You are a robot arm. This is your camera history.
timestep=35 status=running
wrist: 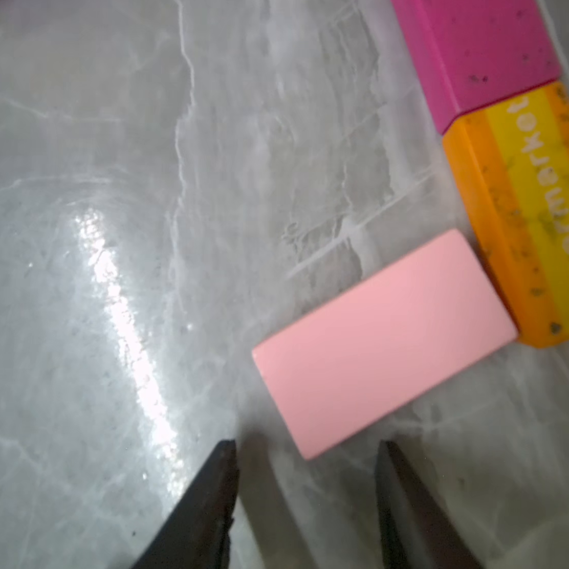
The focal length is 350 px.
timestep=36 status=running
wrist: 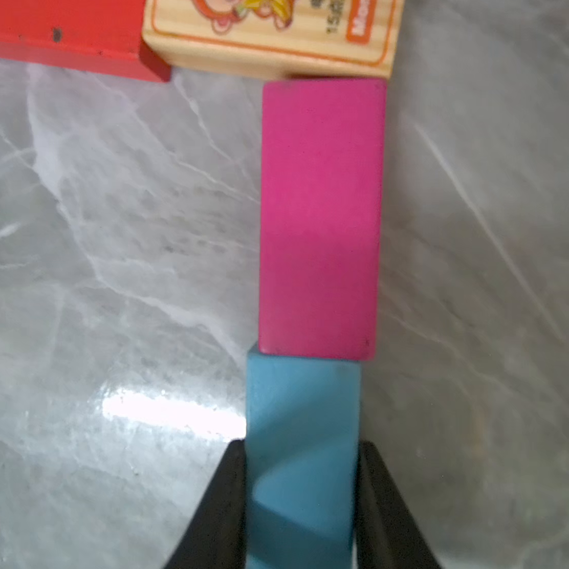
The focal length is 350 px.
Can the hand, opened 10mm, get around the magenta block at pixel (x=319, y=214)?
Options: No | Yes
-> No
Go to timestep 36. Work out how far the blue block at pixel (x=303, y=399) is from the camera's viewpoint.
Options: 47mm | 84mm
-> 84mm
